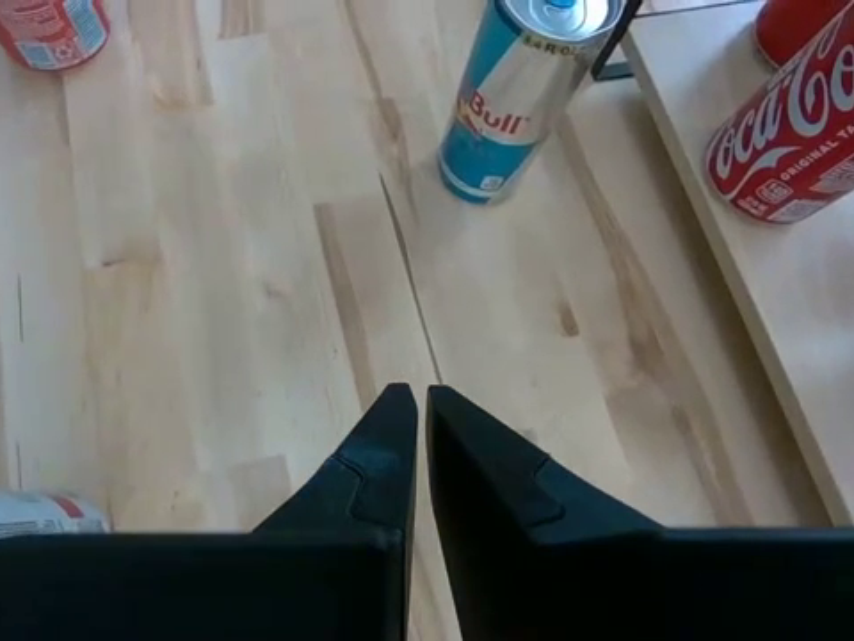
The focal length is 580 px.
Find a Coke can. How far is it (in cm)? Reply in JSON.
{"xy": [50, 32], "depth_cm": 32.3}
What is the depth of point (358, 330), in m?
0.319
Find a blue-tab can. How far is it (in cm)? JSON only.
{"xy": [541, 38], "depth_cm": 22.5}
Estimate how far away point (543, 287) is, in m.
0.336
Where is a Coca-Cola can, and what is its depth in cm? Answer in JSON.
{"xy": [849, 109], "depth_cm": 22.8}
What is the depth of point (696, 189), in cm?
31.5
